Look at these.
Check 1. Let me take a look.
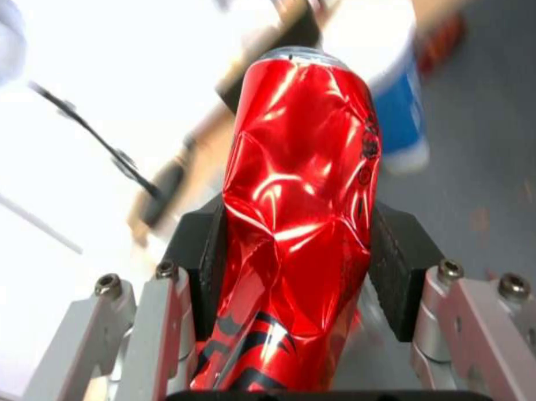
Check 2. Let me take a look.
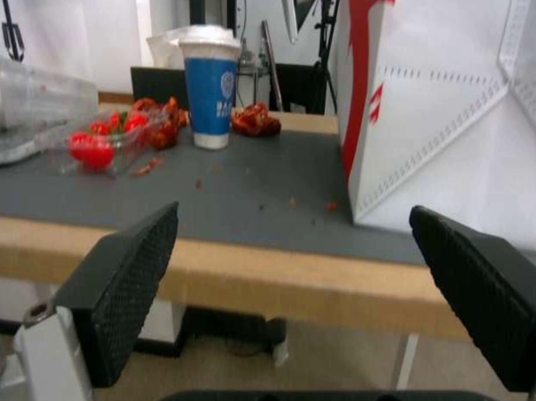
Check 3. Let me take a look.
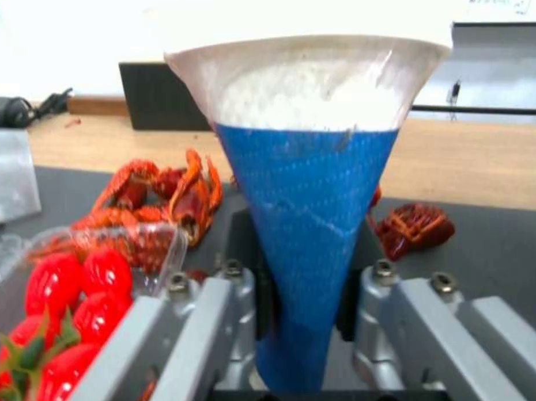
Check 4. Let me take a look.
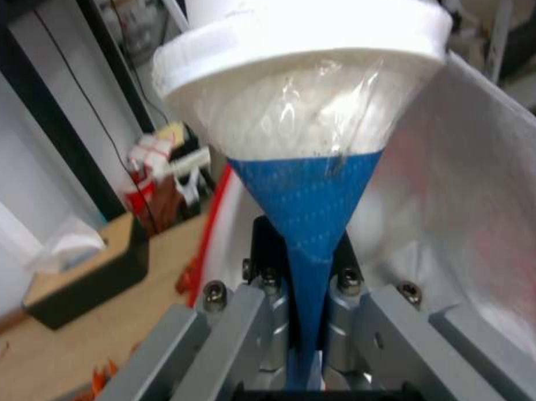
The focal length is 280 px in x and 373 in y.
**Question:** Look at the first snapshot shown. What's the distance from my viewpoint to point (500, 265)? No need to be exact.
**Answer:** 217 mm.

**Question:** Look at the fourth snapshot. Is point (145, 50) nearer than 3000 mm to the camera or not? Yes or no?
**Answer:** Yes.

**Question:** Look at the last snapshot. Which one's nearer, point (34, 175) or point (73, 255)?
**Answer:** Point (73, 255).

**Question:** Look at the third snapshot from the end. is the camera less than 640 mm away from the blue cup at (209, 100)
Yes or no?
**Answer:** Yes.

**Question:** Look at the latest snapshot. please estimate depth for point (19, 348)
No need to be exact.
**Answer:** 622 mm.

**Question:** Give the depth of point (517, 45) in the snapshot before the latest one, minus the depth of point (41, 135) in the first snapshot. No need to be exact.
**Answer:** 1170 mm.

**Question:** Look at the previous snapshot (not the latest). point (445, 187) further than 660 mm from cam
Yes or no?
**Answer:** No.

